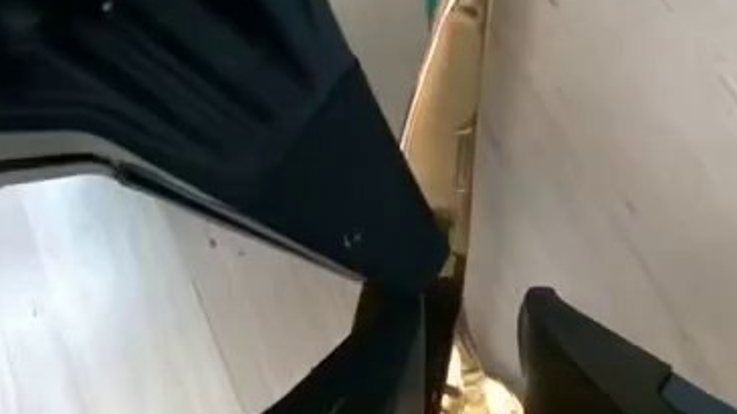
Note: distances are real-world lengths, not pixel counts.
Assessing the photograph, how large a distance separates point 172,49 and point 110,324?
0.113 m

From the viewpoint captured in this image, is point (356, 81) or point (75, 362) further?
point (75, 362)

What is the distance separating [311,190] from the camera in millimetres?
95

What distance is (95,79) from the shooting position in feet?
0.265

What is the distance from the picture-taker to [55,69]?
0.078 meters

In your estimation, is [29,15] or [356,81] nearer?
[29,15]

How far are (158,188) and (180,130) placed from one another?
0.027 m

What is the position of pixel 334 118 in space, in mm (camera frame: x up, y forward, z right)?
(13, 96, -5)

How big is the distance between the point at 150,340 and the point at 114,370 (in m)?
0.015

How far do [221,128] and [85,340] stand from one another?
11.9 centimetres

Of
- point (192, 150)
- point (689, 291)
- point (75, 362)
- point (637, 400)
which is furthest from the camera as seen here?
point (75, 362)

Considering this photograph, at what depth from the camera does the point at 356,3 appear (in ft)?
0.498

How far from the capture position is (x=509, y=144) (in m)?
0.131

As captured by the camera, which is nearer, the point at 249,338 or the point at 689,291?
the point at 689,291

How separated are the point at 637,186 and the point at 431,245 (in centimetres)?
4.2

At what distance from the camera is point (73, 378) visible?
183mm

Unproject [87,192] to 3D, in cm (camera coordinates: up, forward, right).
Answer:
(0.4, 18.9, -7.8)

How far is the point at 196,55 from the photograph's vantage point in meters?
0.089

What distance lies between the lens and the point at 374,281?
103 mm

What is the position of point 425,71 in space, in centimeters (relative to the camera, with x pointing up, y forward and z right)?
(2.7, 13.0, 1.2)

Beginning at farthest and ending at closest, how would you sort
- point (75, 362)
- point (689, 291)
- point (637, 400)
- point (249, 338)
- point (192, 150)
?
point (75, 362)
point (249, 338)
point (689, 291)
point (192, 150)
point (637, 400)

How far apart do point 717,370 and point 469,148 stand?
0.060 meters

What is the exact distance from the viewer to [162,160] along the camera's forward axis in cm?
8.4
